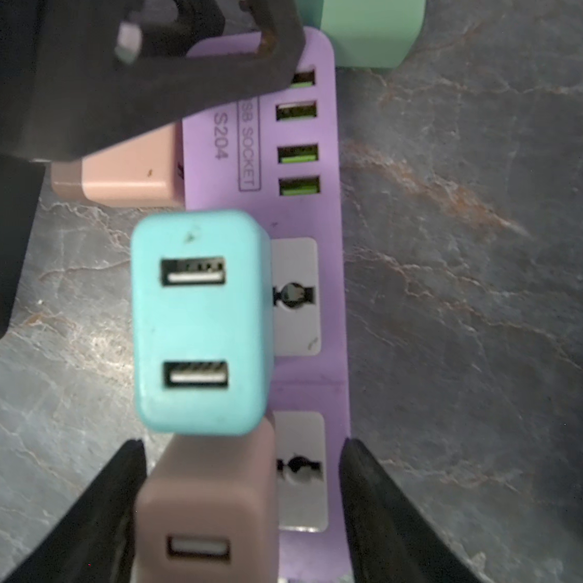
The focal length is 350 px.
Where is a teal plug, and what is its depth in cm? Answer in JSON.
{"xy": [203, 292], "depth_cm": 6.6}
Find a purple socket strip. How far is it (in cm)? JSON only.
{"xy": [234, 136], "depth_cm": 11.1}
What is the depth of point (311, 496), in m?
0.107
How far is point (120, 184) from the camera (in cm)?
11.8
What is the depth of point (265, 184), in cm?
11.0
